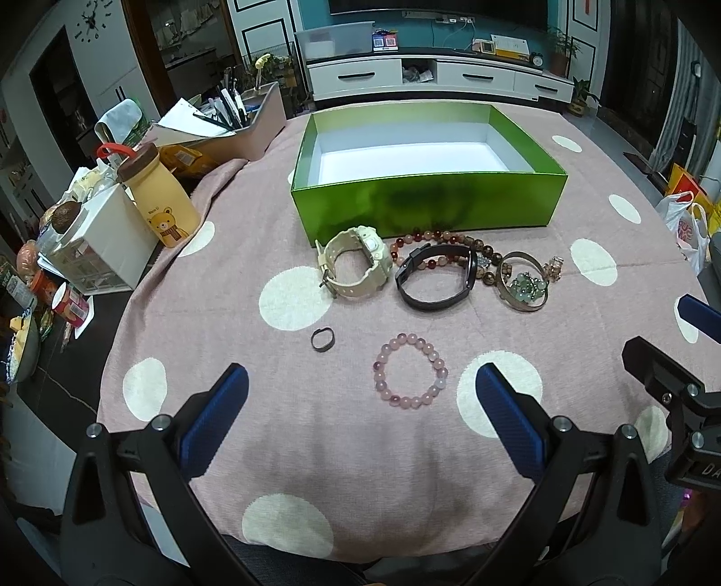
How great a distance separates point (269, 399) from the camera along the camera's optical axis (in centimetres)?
19.8

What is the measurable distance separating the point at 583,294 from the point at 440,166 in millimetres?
245

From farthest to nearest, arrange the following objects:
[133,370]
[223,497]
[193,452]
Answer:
[133,370]
[223,497]
[193,452]

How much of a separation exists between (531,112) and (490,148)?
301mm

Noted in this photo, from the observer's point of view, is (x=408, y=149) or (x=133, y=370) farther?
(x=408, y=149)

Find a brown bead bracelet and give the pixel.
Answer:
(451, 237)

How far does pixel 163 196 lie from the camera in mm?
273

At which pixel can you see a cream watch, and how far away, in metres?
(356, 262), 0.268 metres

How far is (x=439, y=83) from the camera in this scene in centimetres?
144.8

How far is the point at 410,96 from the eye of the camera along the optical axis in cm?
157.4

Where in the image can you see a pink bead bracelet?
(410, 377)

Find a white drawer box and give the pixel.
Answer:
[97, 246]

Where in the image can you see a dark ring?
(322,338)

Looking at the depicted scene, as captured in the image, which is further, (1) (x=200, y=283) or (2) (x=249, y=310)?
(1) (x=200, y=283)

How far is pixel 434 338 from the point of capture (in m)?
0.213

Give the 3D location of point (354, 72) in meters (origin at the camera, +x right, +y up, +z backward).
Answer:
(-0.039, 1.373, -1.399)

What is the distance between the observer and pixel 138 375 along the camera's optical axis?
21.5cm

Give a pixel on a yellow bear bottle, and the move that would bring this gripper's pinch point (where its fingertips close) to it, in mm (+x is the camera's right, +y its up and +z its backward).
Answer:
[158,201], offset (-255, 141, -139)

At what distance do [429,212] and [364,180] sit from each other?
0.073 meters

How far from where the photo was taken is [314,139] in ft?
1.129

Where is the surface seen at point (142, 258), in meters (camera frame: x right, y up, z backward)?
(-0.314, 0.039, -0.306)

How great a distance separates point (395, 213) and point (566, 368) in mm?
210

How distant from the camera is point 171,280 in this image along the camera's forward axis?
28.5 centimetres
